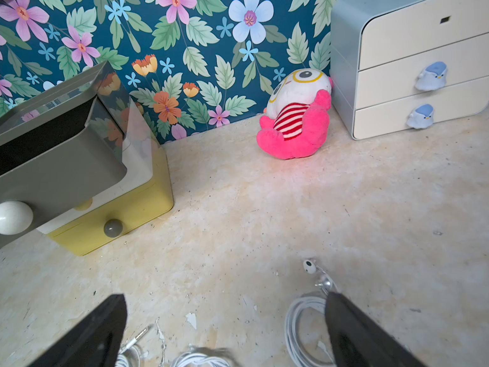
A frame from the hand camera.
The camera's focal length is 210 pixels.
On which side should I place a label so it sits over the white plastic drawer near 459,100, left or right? right
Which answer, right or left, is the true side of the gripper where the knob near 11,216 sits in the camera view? left
